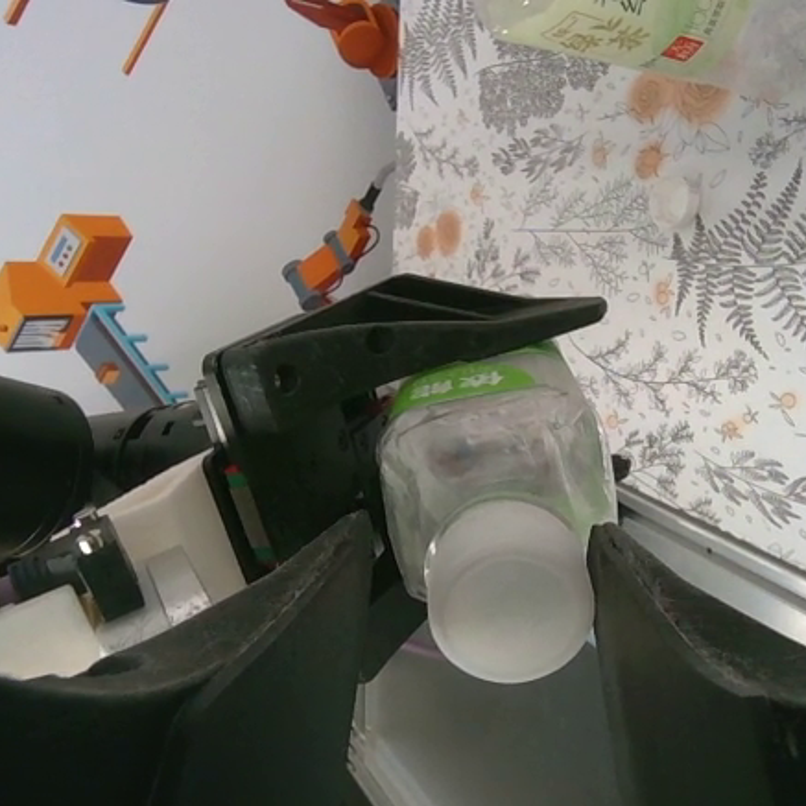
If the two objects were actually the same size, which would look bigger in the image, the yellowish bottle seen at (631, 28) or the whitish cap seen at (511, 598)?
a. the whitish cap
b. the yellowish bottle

a

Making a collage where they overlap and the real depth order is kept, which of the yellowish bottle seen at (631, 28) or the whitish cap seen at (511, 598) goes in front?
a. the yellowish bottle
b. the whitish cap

b

